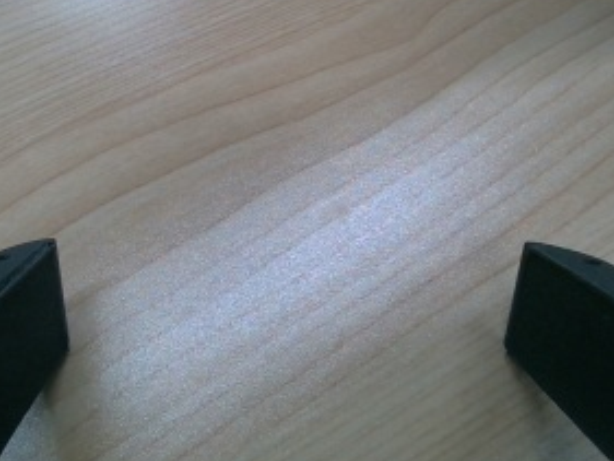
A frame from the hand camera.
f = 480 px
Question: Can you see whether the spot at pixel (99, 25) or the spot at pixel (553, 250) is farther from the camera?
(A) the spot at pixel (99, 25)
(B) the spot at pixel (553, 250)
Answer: (A)

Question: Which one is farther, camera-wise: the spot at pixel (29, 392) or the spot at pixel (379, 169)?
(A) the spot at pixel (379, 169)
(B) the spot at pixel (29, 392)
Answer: (A)

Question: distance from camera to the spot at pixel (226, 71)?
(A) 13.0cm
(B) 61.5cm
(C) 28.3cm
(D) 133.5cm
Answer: (A)

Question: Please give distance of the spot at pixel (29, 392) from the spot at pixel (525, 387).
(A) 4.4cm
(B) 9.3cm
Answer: (B)

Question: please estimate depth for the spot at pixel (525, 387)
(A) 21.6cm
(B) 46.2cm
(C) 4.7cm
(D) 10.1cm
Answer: (D)

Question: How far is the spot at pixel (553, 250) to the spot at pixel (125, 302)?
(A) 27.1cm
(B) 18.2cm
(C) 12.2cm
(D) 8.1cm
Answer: (D)

